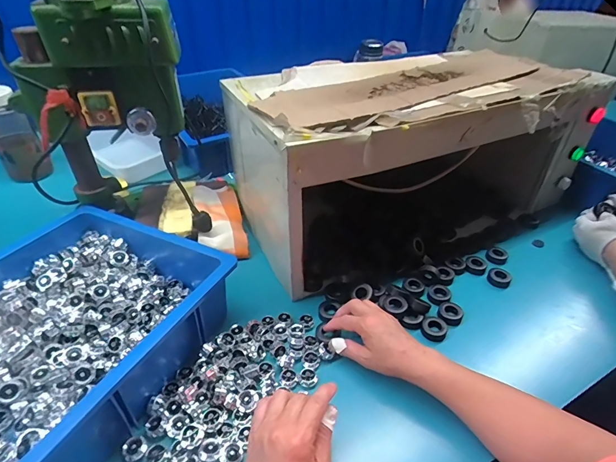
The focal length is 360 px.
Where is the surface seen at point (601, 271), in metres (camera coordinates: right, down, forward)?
(0.563, 0.078, 0.685)

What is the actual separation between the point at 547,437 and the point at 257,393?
12.70 inches

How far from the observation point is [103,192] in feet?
2.22

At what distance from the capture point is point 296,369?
1.615 ft

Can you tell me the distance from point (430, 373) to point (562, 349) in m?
0.34

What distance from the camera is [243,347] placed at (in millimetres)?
514

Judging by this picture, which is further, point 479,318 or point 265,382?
point 479,318

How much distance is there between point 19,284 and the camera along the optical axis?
0.52 metres

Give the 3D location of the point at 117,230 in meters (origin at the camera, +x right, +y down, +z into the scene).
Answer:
(-0.321, 0.000, 0.618)

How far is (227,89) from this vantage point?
2.061 ft

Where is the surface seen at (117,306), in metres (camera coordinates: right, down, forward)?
(-0.290, 0.115, 0.559)

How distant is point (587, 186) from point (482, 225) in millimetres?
276

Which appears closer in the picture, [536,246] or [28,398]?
[28,398]

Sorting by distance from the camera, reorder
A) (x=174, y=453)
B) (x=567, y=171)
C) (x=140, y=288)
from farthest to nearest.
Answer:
(x=567, y=171), (x=140, y=288), (x=174, y=453)

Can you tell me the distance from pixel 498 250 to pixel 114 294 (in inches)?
27.52

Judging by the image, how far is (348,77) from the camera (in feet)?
2.27

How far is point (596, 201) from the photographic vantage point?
829 millimetres

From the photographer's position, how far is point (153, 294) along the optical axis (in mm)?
579

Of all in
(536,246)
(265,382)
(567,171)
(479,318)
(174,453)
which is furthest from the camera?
(567,171)

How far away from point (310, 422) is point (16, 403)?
35.4 centimetres

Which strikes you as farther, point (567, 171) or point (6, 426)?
point (567, 171)

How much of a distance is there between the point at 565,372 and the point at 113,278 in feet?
2.51

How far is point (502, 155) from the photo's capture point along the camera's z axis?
69.9 cm
